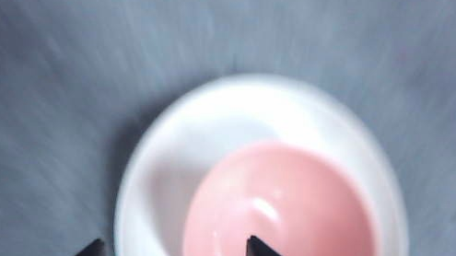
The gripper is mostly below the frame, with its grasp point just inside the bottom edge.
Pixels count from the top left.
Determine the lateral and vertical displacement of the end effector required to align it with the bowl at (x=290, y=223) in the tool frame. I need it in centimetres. right: 7.8 centimetres and down: 8.0 centimetres
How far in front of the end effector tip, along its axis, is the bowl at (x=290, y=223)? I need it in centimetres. approx. 15.1 centimetres
